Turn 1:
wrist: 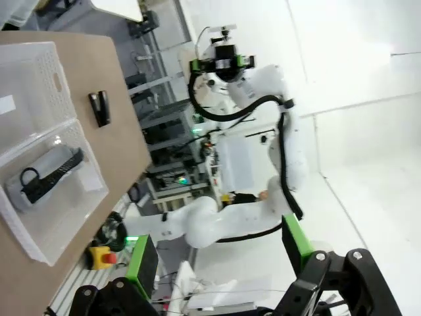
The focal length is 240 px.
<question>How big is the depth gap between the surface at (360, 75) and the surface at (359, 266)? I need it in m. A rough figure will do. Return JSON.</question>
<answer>{"estimate_m": 2.9}</answer>
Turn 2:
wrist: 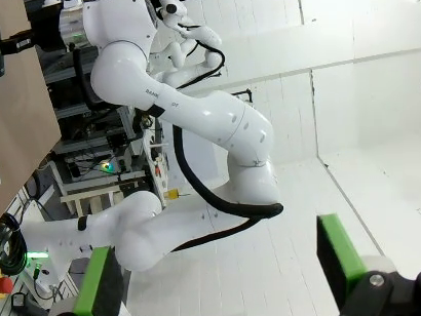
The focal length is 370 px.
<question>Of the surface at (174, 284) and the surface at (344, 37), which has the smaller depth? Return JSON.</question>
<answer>{"estimate": "surface at (174, 284)"}</answer>
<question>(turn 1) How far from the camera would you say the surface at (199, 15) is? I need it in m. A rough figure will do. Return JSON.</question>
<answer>{"estimate_m": 3.0}</answer>
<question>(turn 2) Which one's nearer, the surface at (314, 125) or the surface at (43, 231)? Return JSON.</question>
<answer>{"estimate": "surface at (43, 231)"}</answer>
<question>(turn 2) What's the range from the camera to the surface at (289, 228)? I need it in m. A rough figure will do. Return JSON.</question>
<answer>{"estimate_m": 3.3}</answer>
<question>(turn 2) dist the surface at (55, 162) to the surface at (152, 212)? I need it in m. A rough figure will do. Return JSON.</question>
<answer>{"estimate_m": 2.1}</answer>
